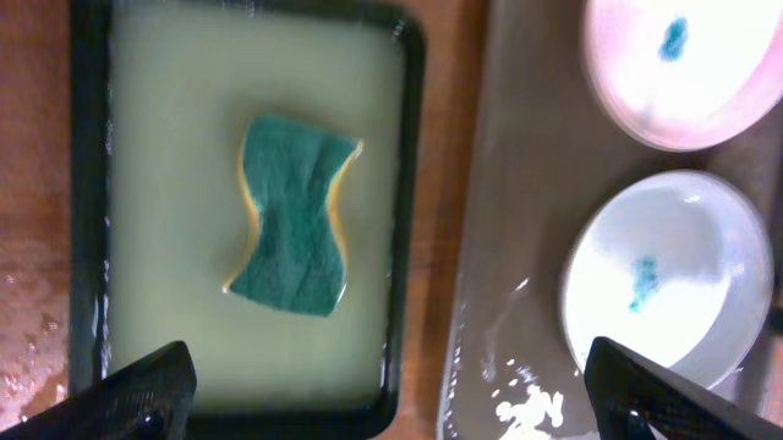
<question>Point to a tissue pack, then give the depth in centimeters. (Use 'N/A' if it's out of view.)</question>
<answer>N/A</answer>
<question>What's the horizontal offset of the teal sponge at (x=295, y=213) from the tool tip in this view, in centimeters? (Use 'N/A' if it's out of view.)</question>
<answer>6.1 centimetres left</answer>
